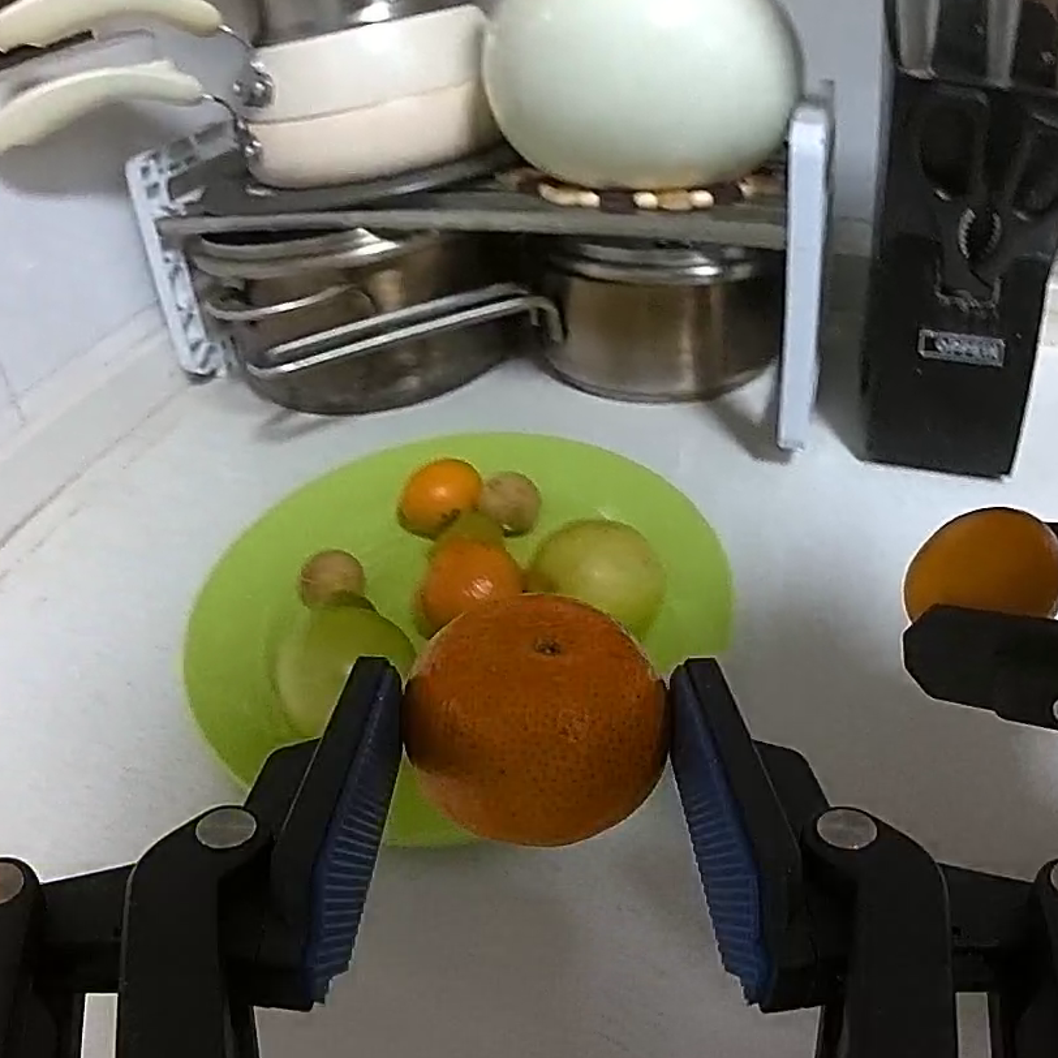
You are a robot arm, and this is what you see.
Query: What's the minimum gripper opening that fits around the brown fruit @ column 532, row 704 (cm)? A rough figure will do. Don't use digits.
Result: four centimetres
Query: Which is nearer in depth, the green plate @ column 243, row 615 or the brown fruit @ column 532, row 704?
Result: the brown fruit
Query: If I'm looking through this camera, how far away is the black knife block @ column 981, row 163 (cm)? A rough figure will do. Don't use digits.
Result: twenty-seven centimetres
